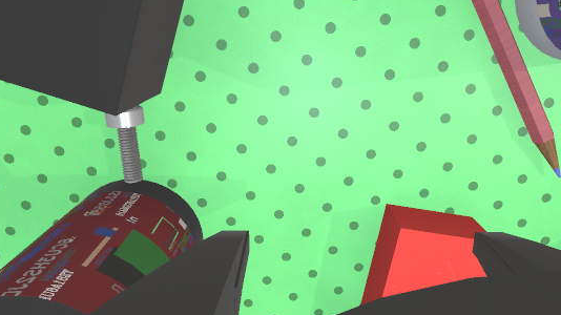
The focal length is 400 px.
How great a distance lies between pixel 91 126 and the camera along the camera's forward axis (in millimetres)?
181

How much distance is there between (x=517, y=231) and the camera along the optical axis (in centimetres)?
19.5

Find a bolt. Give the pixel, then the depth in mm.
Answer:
(128, 141), 172 mm

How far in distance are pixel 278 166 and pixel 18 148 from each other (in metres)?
0.12

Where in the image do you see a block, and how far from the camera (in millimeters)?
[420,251], 171 millimeters

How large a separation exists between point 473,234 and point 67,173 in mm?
184

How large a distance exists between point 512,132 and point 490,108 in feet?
0.05

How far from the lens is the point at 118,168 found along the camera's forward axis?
0.19m

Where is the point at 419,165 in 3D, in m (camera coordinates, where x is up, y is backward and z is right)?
(-0.004, -0.185, 0.065)

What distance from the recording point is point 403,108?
0.18m

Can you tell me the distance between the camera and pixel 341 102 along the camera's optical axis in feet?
0.58

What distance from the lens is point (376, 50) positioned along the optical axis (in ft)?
0.56

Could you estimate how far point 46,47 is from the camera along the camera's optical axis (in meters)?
0.12

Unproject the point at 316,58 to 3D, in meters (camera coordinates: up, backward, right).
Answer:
(0.043, -0.171, 0.016)

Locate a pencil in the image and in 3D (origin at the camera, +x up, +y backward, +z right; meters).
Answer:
(507,55), at (0.042, -0.161, 0.093)

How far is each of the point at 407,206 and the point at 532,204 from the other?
61mm

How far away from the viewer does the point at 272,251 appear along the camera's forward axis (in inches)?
7.86
